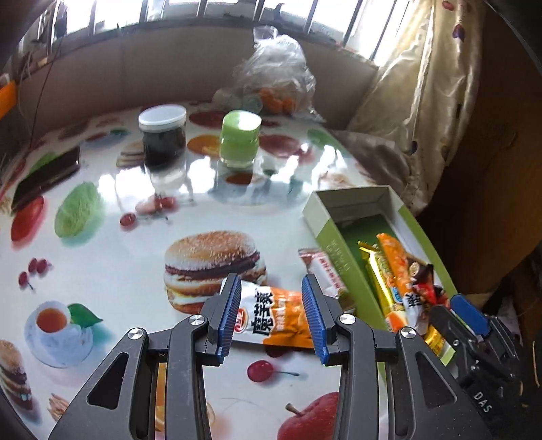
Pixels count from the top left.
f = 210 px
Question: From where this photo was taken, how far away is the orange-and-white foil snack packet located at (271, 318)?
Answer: approx. 6.1 inches

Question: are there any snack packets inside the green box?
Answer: yes, a few

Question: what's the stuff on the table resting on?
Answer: a white tablecloth printed with food pictures

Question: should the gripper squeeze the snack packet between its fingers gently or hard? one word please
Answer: gently

